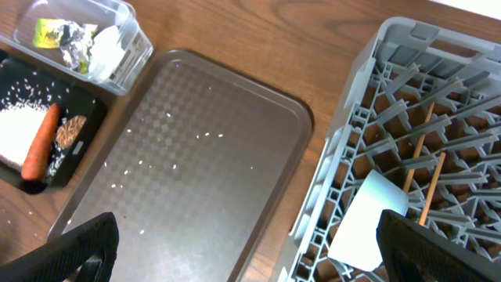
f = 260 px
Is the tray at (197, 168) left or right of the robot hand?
left
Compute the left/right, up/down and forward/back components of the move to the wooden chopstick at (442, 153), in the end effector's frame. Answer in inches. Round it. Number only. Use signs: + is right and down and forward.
(11, 4, 10)
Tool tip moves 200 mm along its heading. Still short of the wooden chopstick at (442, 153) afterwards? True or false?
true
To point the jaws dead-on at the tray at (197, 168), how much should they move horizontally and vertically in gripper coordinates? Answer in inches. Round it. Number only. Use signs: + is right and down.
(-3, 6)
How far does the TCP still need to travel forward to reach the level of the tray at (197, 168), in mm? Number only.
282
